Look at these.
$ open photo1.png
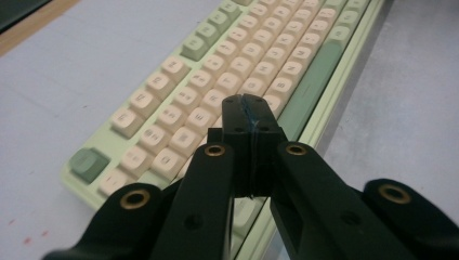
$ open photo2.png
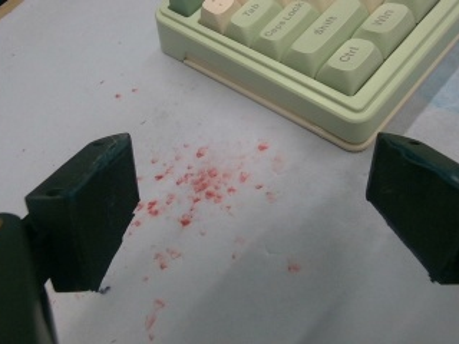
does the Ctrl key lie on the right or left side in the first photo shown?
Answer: left
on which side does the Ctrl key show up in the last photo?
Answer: right
